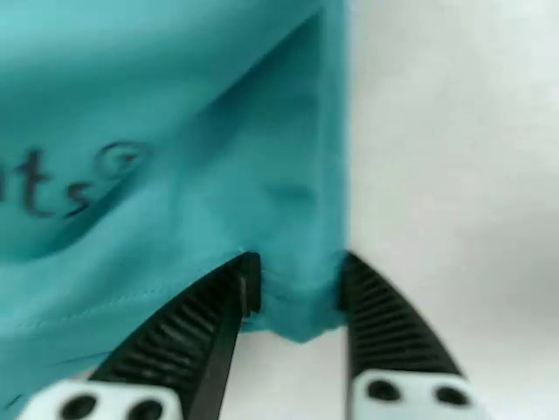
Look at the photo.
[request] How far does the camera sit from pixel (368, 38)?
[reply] approximately 10.6 centimetres
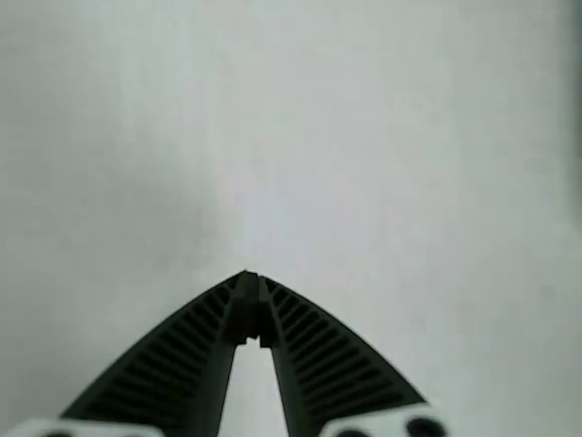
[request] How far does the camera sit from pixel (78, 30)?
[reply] approximately 16.6 centimetres
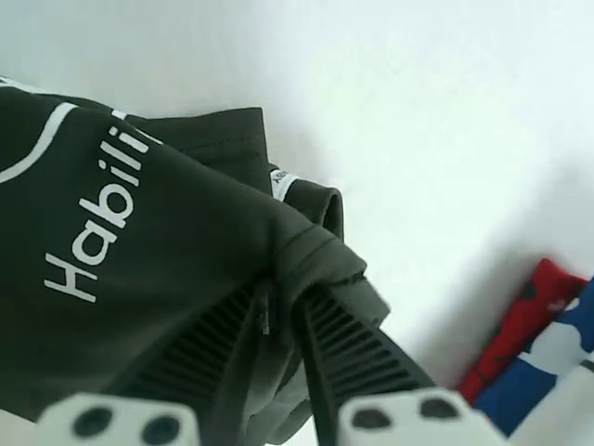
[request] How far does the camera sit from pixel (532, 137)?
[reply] approximately 17.2 centimetres
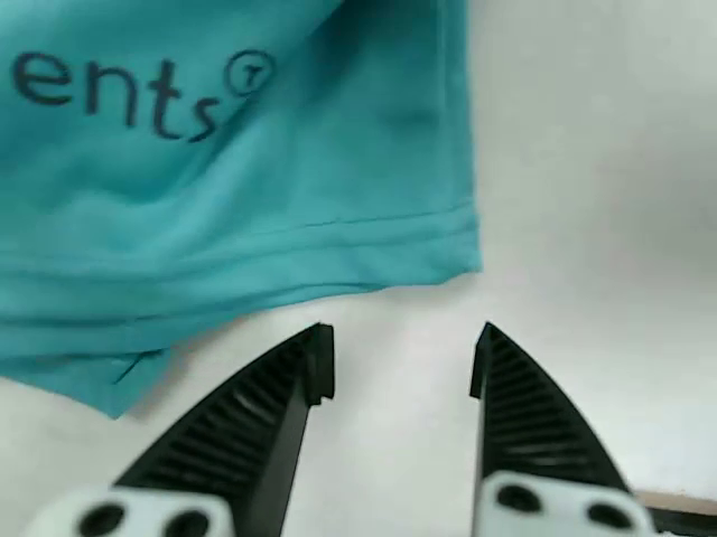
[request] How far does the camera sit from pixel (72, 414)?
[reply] approximately 18.6 centimetres
